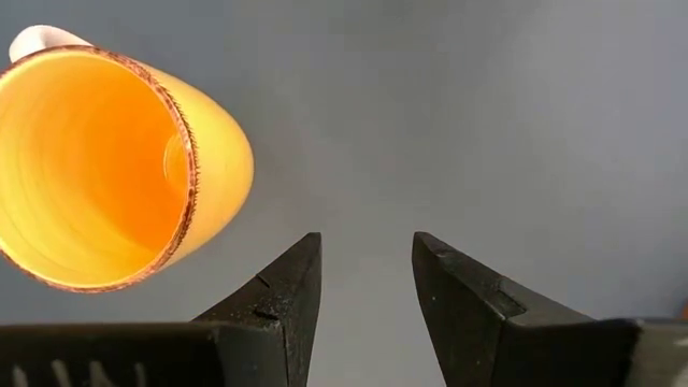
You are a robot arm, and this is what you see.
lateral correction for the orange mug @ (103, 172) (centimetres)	13.0 left
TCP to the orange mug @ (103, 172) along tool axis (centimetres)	6.7
